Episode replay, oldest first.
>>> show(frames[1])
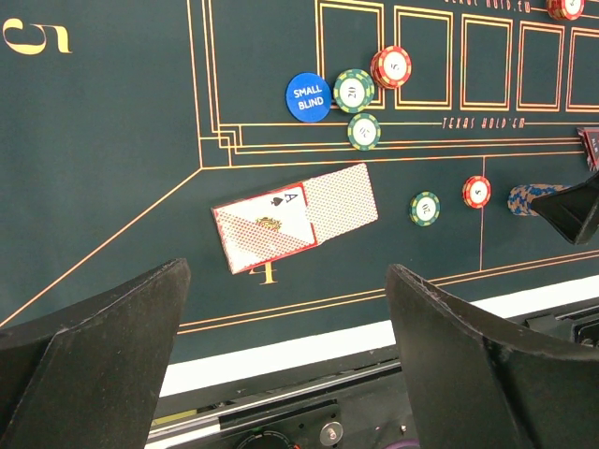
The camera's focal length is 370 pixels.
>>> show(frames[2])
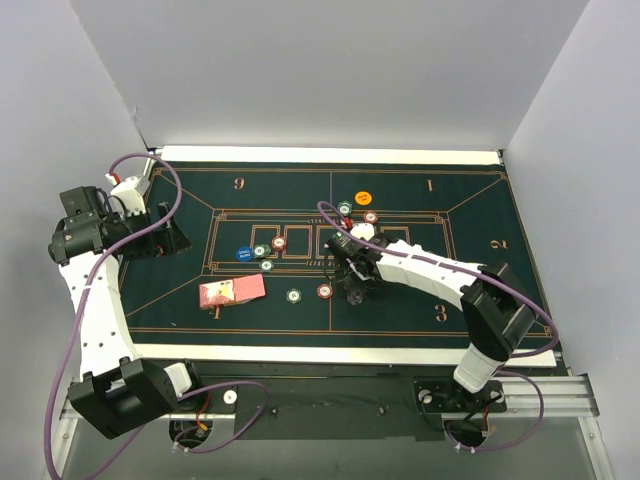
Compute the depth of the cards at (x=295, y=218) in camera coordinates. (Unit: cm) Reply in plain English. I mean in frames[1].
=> About 36.2cm.
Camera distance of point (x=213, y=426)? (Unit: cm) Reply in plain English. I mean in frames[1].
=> Roughly 38.6cm from the viewpoint.
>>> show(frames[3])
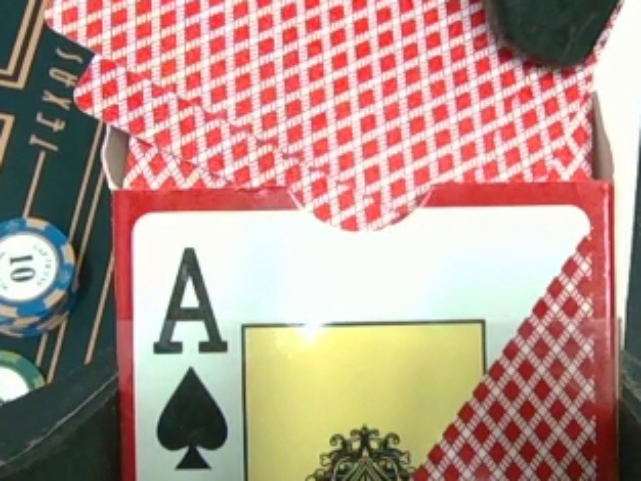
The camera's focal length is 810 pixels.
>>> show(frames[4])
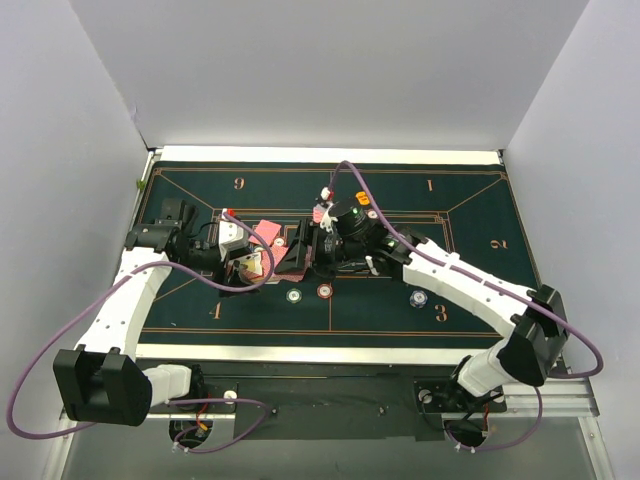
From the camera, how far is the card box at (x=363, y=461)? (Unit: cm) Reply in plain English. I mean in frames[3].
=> About 10.2cm from the camera.
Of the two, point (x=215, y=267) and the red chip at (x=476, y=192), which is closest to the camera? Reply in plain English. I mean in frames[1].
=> Point (x=215, y=267) is nearer the lens.
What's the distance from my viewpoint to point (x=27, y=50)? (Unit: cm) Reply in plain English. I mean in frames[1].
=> Approximately 28.9cm.
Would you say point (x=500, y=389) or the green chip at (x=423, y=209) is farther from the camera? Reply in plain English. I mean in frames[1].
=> That would be the green chip at (x=423, y=209).
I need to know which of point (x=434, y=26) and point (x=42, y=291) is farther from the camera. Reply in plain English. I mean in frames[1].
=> Point (x=434, y=26) is further away.
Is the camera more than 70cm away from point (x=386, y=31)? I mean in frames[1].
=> No
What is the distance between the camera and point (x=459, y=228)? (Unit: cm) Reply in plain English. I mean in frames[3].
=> Roughly 10.3cm.
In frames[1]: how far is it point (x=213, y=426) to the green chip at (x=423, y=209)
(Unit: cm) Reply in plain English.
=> About 33.4cm apart.
